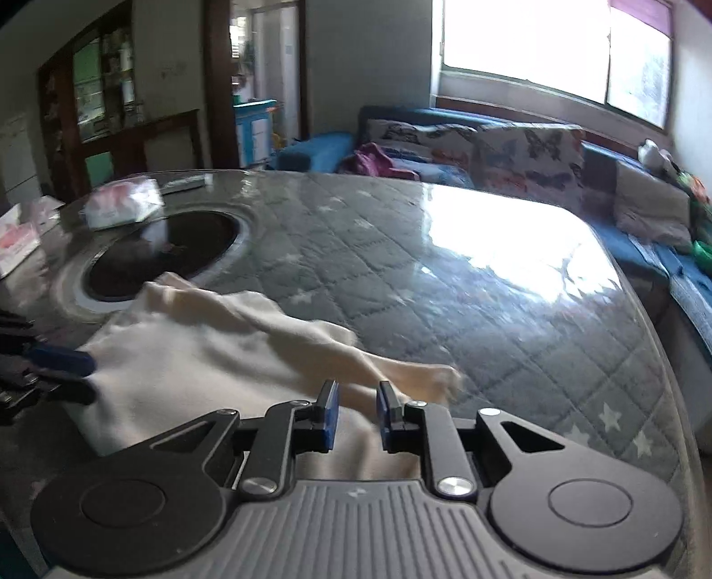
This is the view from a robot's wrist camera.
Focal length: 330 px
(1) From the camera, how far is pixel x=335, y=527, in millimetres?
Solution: The z-distance from the camera to pixel x=335, y=527 is 46 millimetres.
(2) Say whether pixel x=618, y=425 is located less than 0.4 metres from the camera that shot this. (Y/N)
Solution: Y
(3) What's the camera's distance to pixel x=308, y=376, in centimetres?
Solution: The estimated depth of pixel x=308, y=376 from the camera is 20.8 centimetres.
